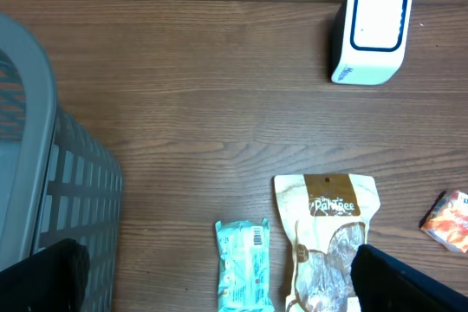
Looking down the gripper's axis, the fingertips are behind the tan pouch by 25.2 centimetres.
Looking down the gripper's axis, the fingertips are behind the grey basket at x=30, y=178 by 4.2 centimetres.
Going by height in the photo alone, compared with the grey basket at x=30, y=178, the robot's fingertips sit lower.
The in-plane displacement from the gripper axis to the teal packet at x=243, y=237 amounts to 3.5 centimetres right and 20.2 centimetres down.
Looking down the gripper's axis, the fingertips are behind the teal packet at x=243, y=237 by 23.5 centimetres.
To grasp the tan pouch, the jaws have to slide right.
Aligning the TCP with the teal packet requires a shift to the right.
